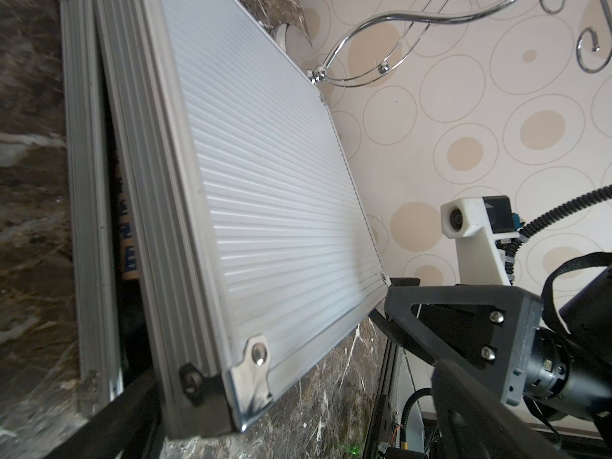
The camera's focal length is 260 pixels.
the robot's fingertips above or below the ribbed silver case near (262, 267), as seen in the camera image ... below
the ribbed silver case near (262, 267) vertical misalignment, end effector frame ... up by 2.7 cm
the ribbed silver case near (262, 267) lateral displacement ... left by 1.6 cm
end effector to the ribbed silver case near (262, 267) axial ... 2.5 cm
